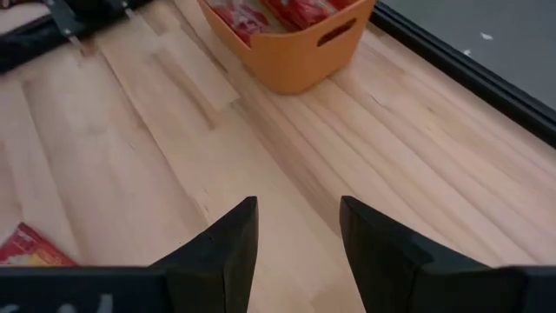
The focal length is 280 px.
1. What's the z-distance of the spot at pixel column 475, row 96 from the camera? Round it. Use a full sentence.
Seen from the camera, the spot at pixel column 475, row 96 lies at a depth of 0.38 metres.
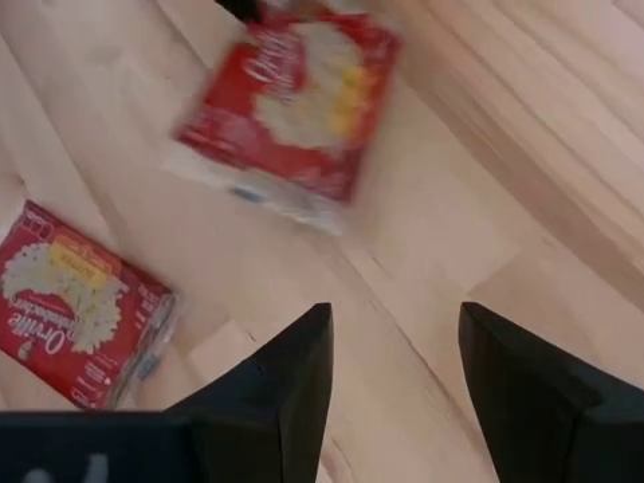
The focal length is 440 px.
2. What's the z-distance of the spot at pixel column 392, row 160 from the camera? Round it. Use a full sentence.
Seen from the camera, the spot at pixel column 392, row 160 lies at a depth of 0.31 metres.
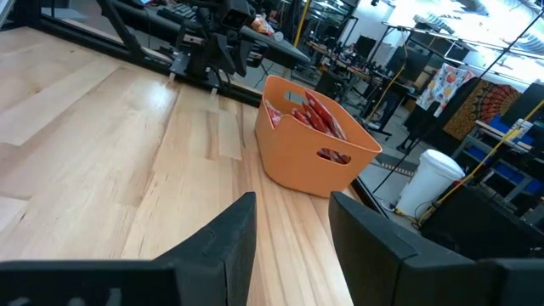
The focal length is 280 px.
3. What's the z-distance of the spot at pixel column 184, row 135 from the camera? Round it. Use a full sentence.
Seen from the camera, the spot at pixel column 184, row 135 lies at a depth of 0.47 metres.
